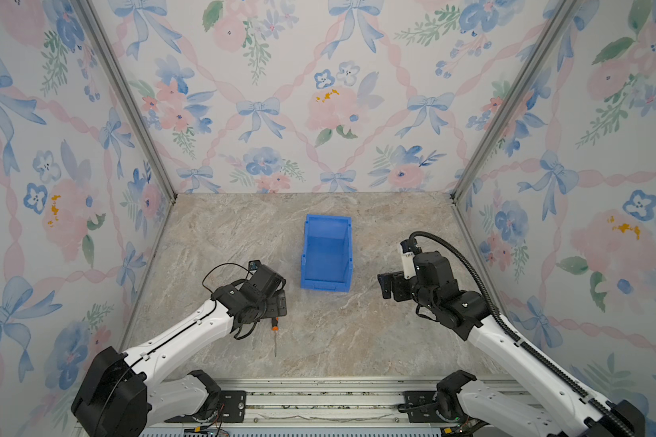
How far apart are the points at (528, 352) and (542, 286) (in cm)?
47.9
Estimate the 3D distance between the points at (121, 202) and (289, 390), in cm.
74.1
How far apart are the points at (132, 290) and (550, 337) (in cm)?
124.6
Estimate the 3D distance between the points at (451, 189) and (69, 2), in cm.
135.1
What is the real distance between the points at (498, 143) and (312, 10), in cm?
74.0
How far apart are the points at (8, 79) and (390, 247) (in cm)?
106.0
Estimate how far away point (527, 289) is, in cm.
86.4
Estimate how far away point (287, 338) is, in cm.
86.9
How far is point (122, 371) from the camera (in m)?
0.442
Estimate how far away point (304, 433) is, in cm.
72.3
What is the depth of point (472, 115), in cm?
99.5
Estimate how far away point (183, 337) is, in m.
0.486
